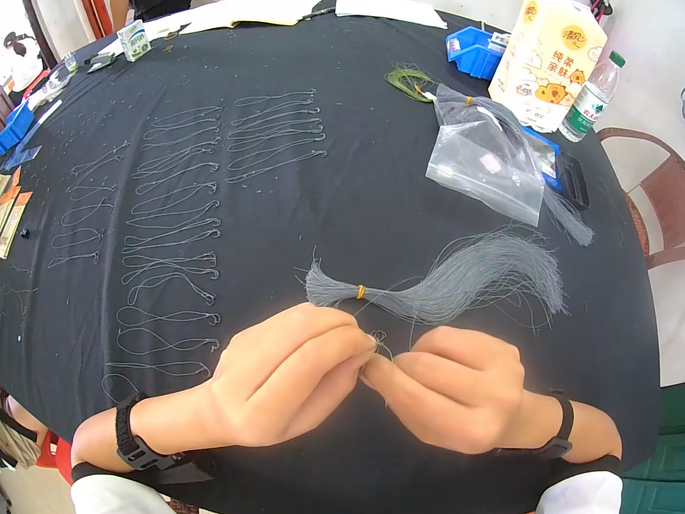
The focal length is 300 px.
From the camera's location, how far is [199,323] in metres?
0.27

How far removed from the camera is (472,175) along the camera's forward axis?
0.33m

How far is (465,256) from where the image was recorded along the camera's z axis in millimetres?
320

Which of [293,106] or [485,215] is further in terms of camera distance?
[293,106]

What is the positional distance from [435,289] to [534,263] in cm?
14.6

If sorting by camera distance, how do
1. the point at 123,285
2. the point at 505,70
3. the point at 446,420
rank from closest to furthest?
the point at 446,420
the point at 123,285
the point at 505,70

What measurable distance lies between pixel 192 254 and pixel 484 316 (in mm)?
328

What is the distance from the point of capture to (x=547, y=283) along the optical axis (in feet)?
1.02

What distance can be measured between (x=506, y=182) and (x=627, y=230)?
31.1 centimetres

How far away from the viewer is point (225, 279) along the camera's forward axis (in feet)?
0.96

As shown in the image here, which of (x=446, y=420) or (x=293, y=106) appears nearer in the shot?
(x=446, y=420)

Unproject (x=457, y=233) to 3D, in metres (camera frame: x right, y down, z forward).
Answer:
(0.134, -0.028, 0.333)

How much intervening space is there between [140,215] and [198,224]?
9.1cm

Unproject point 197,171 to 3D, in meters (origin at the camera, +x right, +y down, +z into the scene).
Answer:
(-0.188, -0.112, 0.348)

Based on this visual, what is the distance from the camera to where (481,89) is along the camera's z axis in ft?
1.55

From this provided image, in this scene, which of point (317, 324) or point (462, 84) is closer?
point (317, 324)

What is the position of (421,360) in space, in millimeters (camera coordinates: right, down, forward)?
(37, 49, 135)

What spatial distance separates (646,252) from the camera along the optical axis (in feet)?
2.11

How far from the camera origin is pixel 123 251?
0.29 metres

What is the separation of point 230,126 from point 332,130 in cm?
14.8

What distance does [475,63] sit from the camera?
1.454ft

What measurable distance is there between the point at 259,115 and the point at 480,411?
43.7cm

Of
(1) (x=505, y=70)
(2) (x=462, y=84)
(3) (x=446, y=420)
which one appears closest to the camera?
(3) (x=446, y=420)
